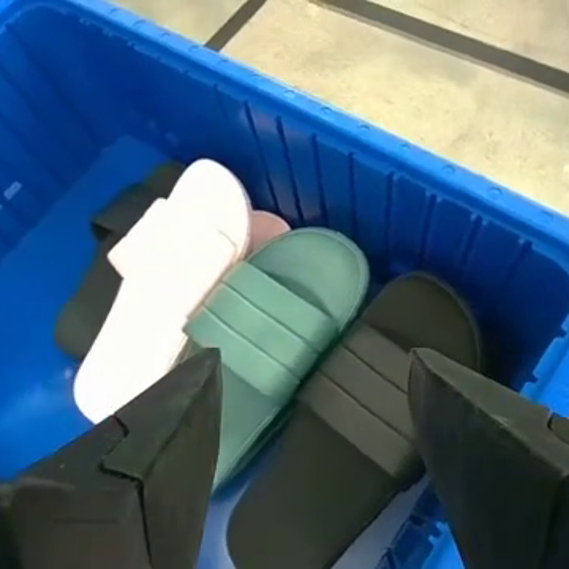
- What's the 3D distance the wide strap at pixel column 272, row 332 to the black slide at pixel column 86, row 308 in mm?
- 239 millimetres
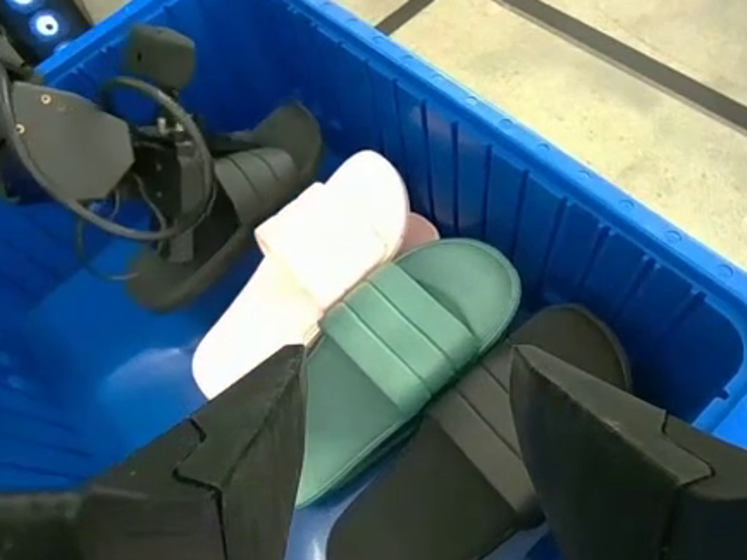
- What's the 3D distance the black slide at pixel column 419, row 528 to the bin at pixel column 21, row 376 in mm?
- 398 millimetres
